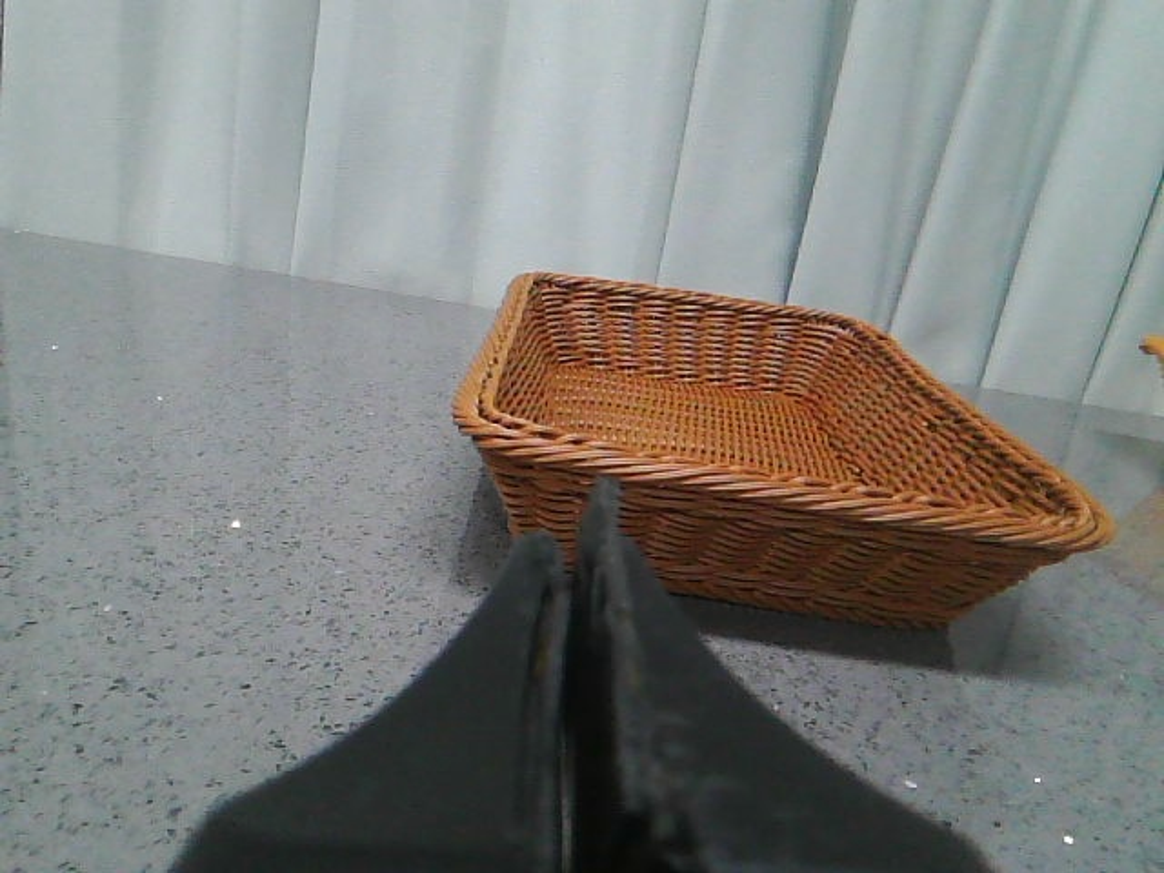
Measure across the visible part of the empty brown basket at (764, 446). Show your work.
Actual size ≈ 24.0 cm
Edges: (453, 402), (1104, 511)
Size in pixels = √((1104 - 453)² + (511 - 402)²) = 660 px
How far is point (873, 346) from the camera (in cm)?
55.6
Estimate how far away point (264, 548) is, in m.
0.336
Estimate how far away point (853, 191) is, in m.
0.748
